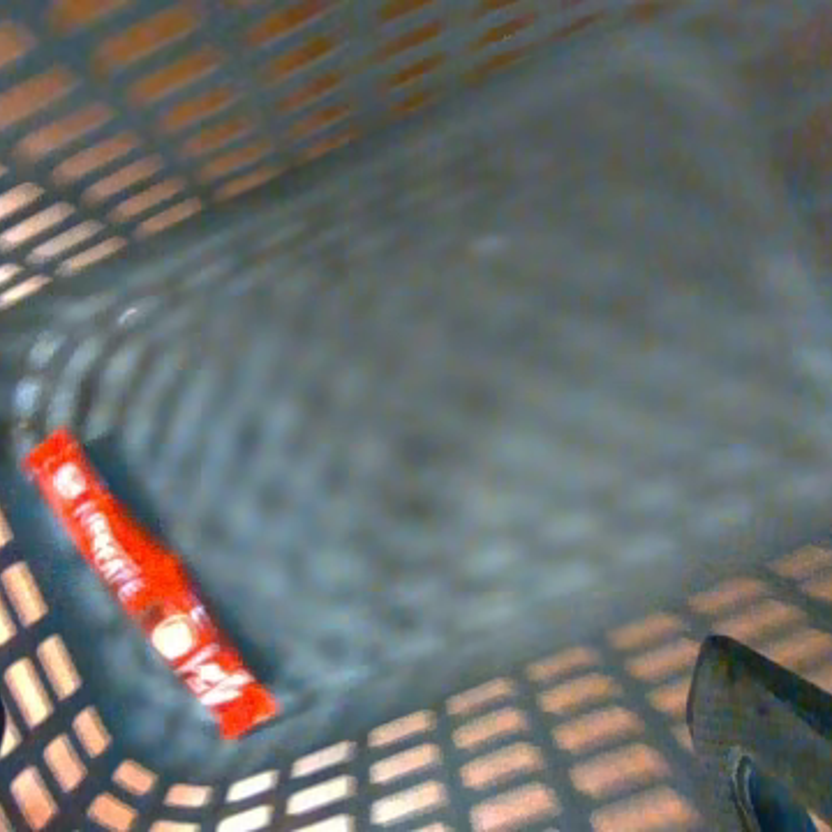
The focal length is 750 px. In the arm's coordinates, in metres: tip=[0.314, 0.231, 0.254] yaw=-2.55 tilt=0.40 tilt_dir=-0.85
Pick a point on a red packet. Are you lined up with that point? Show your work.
Red packet: at (142, 569)
Where the gripper would land: (379, 461)
Gap right in the image ≈ -0.104 m
Gap up in the image ≈ -0.048 m
Image right, in the arm's axes = (cos(yaw), sin(yaw)) = (cos(-2.55), sin(-2.55)) = (-0.830, -0.558)
Image up, in the arm's axes = (-sin(yaw), cos(yaw)) = (0.558, -0.830)
Move = gap right × image right + gap up × image up = -0.104 × (-0.830, -0.558) + (-0.048) × (0.558, -0.830) = (0.060, 0.098) m
Goal = tip + move = (0.314, 0.231) + (0.060, 0.098) = (0.374, 0.329) m
Distance to move = √(0.060² + 0.098²) = 0.115 m
Lined up (within 0.02 m)? 0.115 ≥ 0.02, so no
